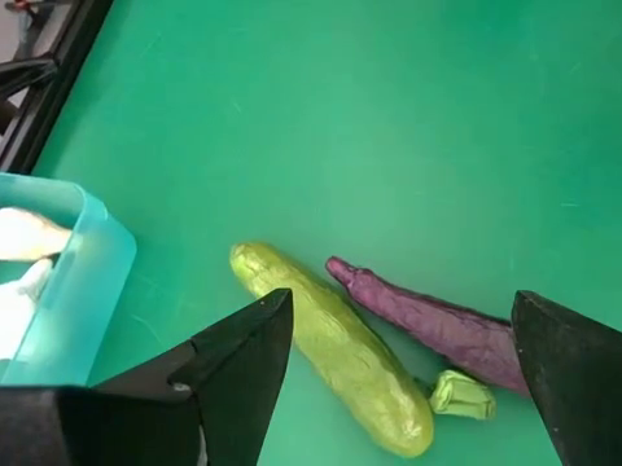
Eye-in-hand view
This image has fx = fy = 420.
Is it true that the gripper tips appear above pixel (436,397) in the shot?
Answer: yes
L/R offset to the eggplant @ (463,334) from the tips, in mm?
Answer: right 48 millimeters
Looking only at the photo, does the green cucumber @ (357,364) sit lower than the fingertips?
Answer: yes
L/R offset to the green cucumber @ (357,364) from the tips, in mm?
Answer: left 10 millimeters
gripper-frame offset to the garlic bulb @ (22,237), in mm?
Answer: left 237 millimeters / down 41 millimeters / forward 167 millimeters
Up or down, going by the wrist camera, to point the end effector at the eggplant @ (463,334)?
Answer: down
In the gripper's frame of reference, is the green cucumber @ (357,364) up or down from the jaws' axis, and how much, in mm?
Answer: down 86 millimeters
